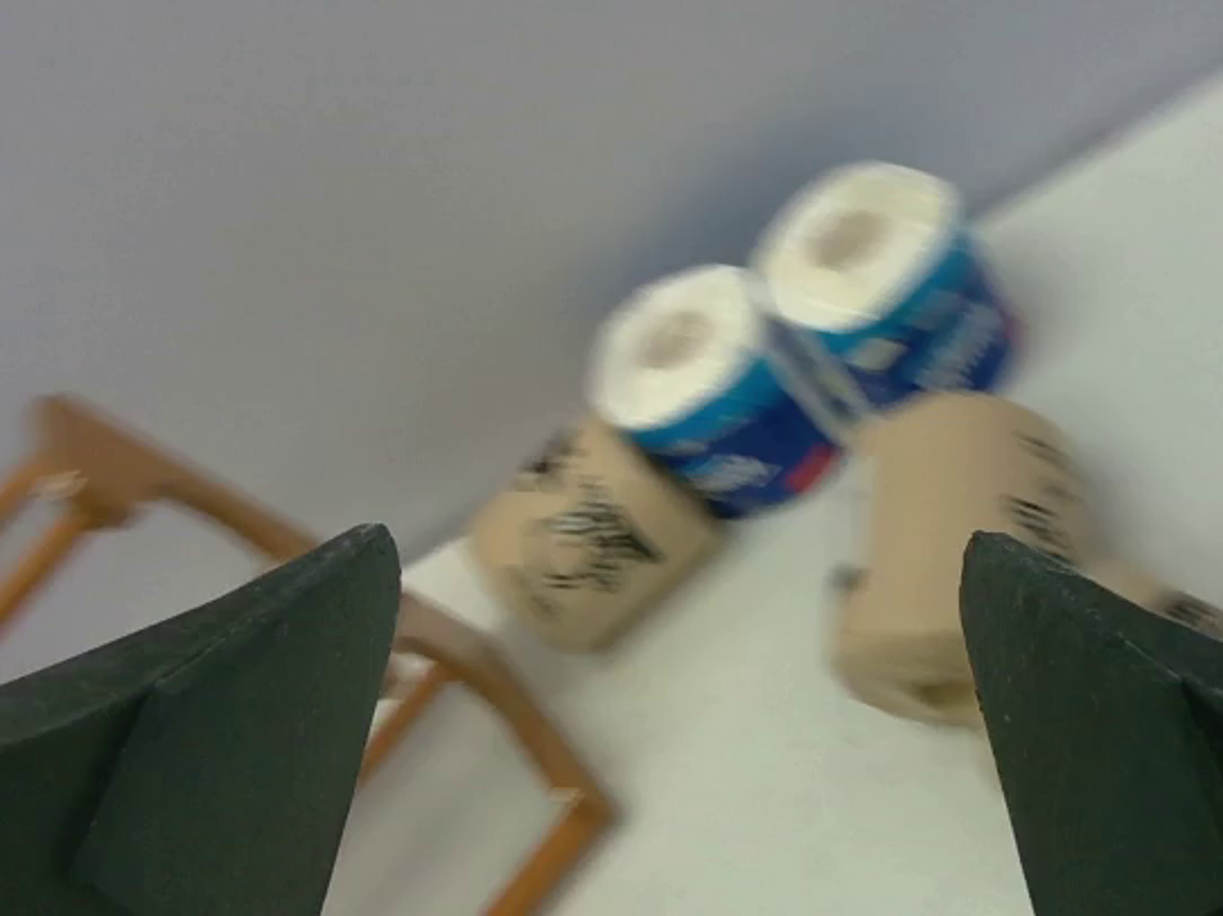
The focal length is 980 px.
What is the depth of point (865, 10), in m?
0.51
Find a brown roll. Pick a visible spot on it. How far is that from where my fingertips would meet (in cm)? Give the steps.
Where the fingertips would meet: pixel (677, 547), depth ~ 14.9 cm
Brown roll: pixel (594, 531), depth ~ 53.4 cm
Forward = object depth - fingertip depth = 53.4 - 14.9 = 38.5 cm
Right of the fingertips ~ -5.3 cm
Down from the fingertips ~ 3.8 cm
Total distance = sqrt(forward**2 + right**2 + down**2) = sqrt(38.5**2 + (-5.3)**2 + 3.8**2) = 39.0 cm
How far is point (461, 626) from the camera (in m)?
0.61
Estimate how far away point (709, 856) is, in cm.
48.3
